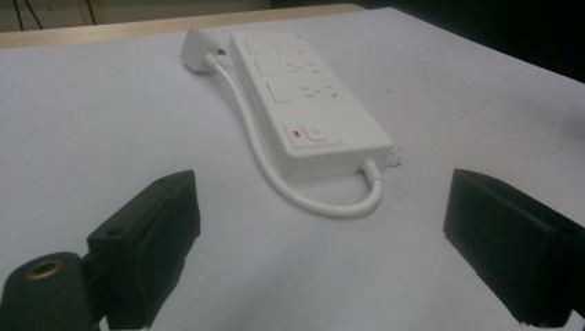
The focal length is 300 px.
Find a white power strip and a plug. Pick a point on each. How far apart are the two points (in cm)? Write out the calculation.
White power strip: at (323, 134), depth ≈ 21.5 cm
Plug: at (200, 44), depth ≈ 28.7 cm
Gap across the image ≈ 14.5 cm
Depth gap = 28.7 - 21.5 = 7.2 cm
Total distance = sqrt(gap across the image^2 + depth gap^2) = sqrt(14.5^2 + 7.2^2) = 16.2 cm
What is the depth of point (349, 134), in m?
0.22
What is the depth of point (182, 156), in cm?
21.4
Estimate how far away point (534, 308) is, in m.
0.07
